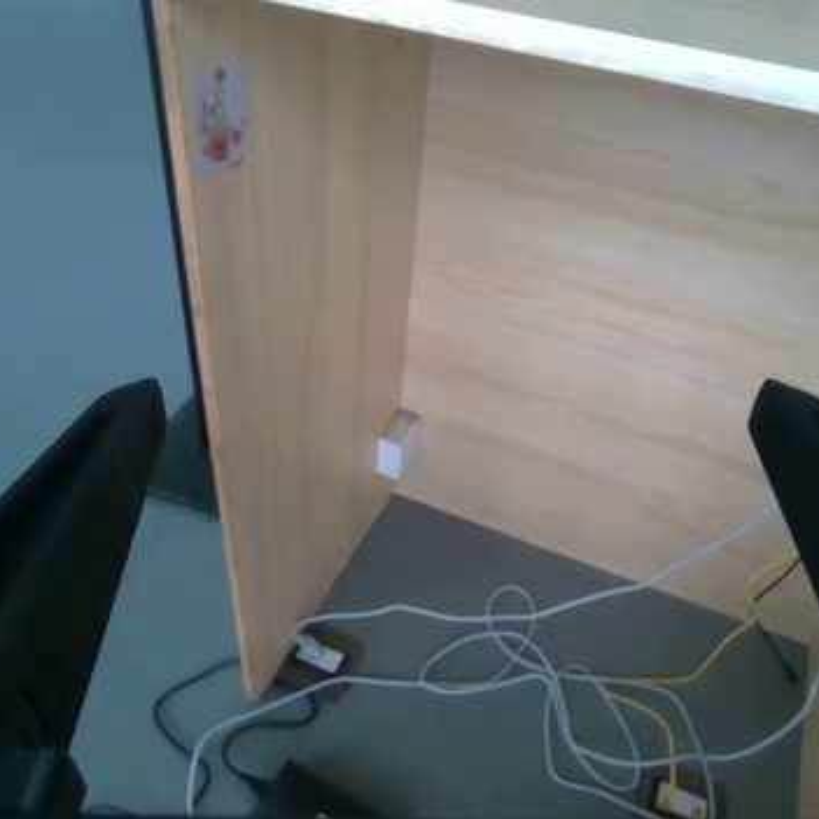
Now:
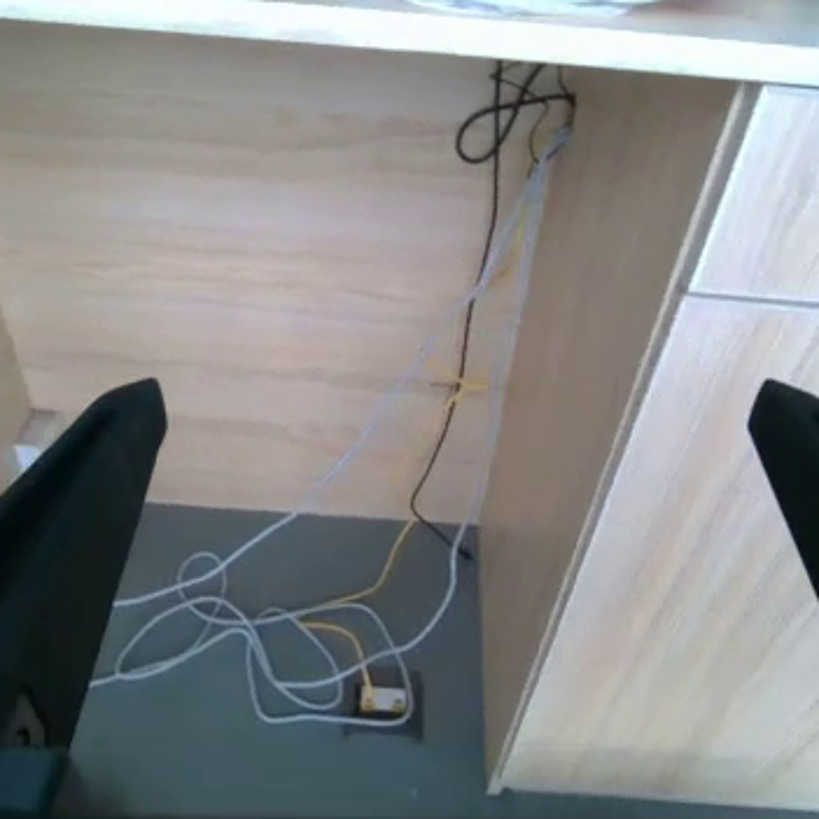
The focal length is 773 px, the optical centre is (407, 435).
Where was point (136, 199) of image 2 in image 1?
[579, 240]
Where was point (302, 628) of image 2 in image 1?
[605, 697]
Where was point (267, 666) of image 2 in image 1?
[565, 724]
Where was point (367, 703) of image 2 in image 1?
[664, 801]
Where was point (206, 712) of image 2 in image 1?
[501, 753]
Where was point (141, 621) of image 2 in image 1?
[448, 637]
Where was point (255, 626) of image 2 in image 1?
[559, 679]
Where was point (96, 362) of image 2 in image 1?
[473, 380]
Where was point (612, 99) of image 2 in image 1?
out of view
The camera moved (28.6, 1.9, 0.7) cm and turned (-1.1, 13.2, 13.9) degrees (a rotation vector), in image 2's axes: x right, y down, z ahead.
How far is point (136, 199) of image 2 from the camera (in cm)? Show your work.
In image 1: (579, 240)
Lens distortion: small
Corrected for the turn = (579, 240) rotated by (1.1, -13.2, -13.9) degrees = (348, 214)
Parallax in x = 348 - 136 = 212 px
Pixels from centre = 348 - 407 = -59 px
Depth = (focal length · move right - pixels from centre · move ahead) / parallax = (773 · 28.6 - (-59) · 0.7) / 212 = (22107.8 - (-41.3)) / 212 = 22149.1 / 212 = 104.5 cm
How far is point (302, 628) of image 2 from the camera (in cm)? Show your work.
In image 1: (605, 697)
Lens distortion: small
Corrected for the turn = (605, 697) rotated by (1.1, -13.2, -13.9) degrees = (476, 639)
Parallax in x = 476 - 302 = 174 px
Pixels from centre = 476 - 407 = 69 px
Depth = (focal length · move right - pixels from centre · move ahead) / parallax = (773 · 28.6 - 69 · 0.7) / 174 = (22107.8 - 48.3) / 174 = 22059.5 / 174 = 126.8 cm
